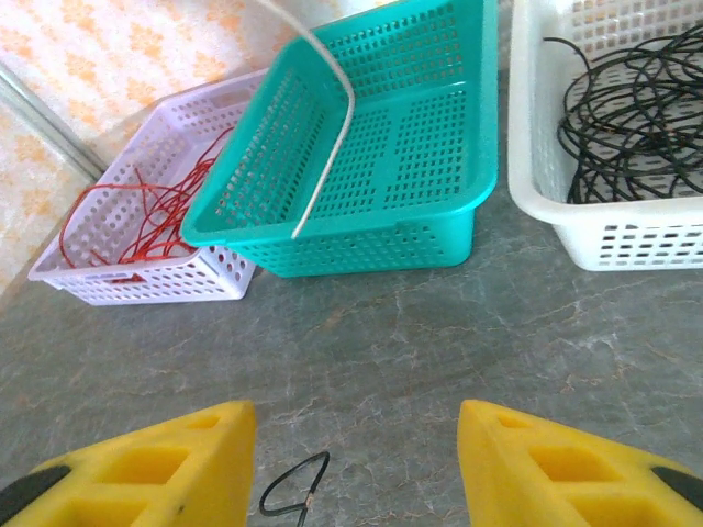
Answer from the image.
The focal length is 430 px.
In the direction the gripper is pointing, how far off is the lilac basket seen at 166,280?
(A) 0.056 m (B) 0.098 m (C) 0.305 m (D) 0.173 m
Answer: C
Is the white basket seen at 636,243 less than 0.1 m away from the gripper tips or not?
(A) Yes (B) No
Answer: B
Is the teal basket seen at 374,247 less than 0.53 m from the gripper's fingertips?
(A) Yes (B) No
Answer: A
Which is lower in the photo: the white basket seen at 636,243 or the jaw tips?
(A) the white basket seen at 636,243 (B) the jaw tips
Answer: B
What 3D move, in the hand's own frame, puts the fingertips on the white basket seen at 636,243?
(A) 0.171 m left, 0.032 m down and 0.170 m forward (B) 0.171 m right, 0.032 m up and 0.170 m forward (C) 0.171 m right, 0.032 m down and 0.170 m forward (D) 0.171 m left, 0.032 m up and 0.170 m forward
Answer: C
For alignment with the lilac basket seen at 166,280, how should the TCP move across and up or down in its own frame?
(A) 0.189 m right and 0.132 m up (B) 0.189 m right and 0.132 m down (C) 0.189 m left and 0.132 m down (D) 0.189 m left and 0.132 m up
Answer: C
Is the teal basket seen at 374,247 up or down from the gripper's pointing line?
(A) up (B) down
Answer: B
